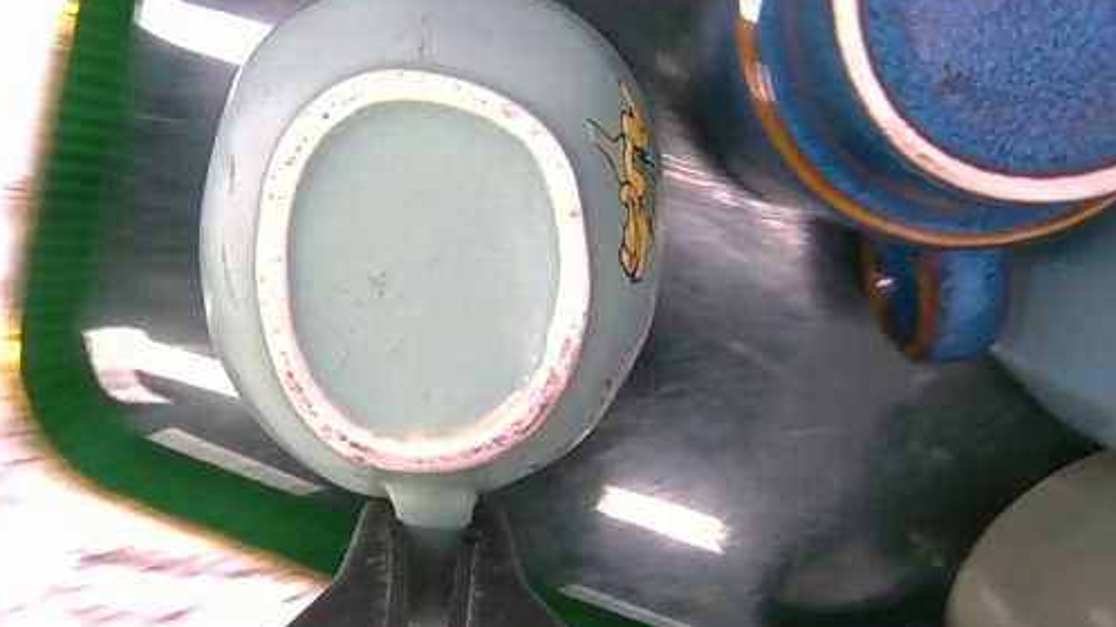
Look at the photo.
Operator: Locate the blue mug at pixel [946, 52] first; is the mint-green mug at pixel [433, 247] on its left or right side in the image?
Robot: Left.
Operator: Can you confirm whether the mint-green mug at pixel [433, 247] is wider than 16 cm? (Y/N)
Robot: N.
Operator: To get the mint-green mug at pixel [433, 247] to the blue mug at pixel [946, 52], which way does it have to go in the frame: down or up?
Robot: Up.
